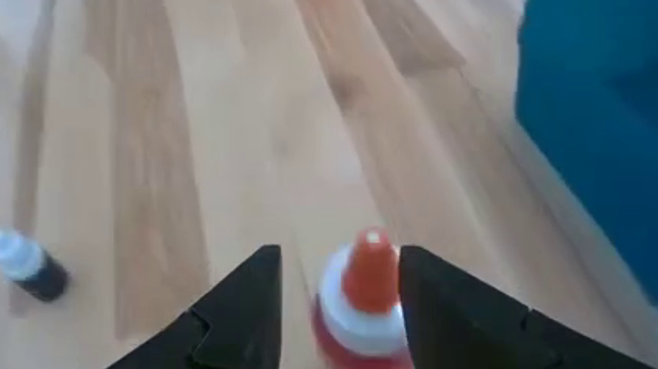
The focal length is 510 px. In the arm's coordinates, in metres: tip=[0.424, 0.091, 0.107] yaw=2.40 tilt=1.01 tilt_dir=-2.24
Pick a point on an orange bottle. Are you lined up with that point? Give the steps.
Orange bottle: pixel (357, 324)
Going straight down, the gripper lands at: (342, 292)
Offset right in the picture ≈ 0.003 m
Offset up in the picture ≈ -0.004 m
Picture right, in the arm's axes = (cos(yaw), sin(yaw)) = (cos(2.40), sin(2.40)) = (-0.737, 0.675)
Picture up, in the arm's axes = (-sin(yaw), cos(yaw)) = (-0.675, -0.737)
Move = offset right × picture right + offset up × picture up = 0.003 × (-0.737, 0.675) + (-0.004) × (-0.675, -0.737) = (0.000, 0.005) m
Goal = tip + move = (0.424, 0.091) + (0.000, 0.005) = (0.424, 0.096) m
Length of the move = √(0.000² + 0.005²) = 0.005 m
Lined up (within 0.02 m)? 0.005 < 0.02, so yes
